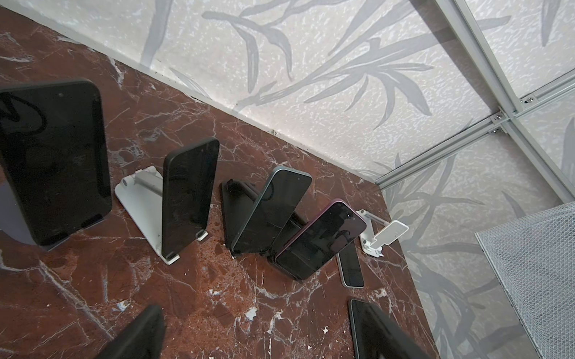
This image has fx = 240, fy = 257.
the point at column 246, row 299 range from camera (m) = 0.361
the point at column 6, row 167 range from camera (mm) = 154
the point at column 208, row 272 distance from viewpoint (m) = 0.338
